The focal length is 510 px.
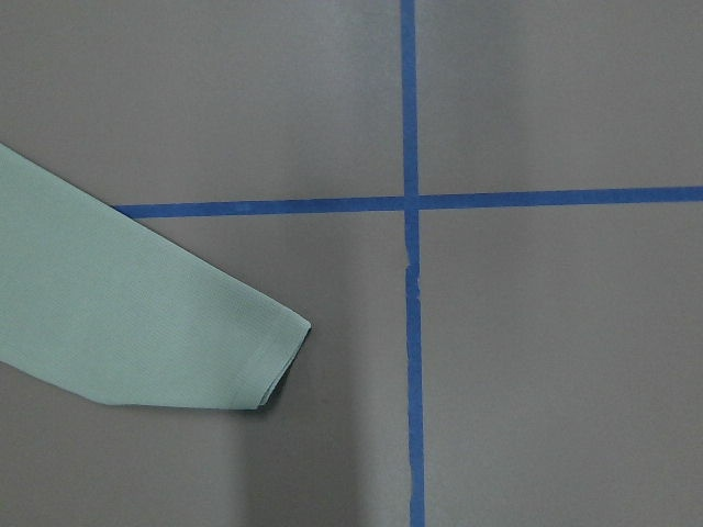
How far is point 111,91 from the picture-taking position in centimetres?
38.2

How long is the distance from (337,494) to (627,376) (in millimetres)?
215

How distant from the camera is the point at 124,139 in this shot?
0.38 metres

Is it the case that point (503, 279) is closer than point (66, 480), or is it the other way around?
point (503, 279)

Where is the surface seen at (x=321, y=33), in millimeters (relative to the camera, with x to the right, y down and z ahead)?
(-23, -165, 367)

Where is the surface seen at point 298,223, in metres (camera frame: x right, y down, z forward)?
(-0.039, -0.028, 0.365)

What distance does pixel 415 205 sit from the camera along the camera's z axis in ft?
1.17

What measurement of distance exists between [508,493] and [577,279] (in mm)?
154

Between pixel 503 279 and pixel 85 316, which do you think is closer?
pixel 503 279

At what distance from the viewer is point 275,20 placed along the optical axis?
0.37 m

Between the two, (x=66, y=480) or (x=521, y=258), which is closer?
(x=521, y=258)

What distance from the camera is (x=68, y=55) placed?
1.265 ft

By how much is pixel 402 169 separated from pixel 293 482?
0.23 metres

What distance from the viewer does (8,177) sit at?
0.39m

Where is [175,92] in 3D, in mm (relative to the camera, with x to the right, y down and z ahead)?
(-132, -126, 377)

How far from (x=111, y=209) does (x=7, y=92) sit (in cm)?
12.7

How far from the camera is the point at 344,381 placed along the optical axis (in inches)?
14.13

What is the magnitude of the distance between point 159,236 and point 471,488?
0.28 metres

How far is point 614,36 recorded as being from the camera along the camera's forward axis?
347 millimetres

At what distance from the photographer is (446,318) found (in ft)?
1.16

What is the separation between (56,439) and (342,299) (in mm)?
239
